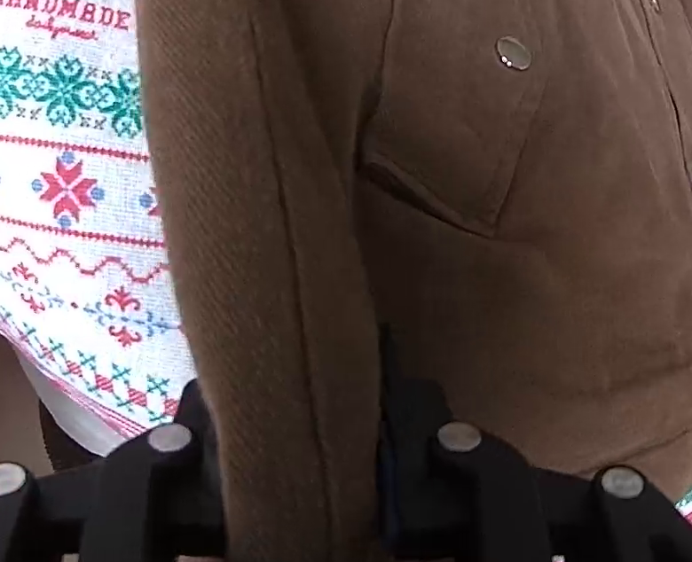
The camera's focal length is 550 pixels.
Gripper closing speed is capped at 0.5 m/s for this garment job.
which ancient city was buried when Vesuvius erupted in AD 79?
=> Pompeii was buried by the eruption, along with nearby Herculaneum.
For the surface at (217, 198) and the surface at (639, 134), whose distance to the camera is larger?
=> The surface at (639, 134), by depth.
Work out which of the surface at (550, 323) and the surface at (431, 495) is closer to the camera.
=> The surface at (431, 495) sits closer.
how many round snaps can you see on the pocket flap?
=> There is one round snap on the flap.
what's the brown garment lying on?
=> It's lying on a white cloth with a red, green and blue cross-stitch style pattern.
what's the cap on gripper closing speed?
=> 0.5 m/s
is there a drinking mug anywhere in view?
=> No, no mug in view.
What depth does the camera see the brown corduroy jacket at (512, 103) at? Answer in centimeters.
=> About 16.8 centimetres.
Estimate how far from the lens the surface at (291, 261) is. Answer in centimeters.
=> Maybe 8.4 centimetres.
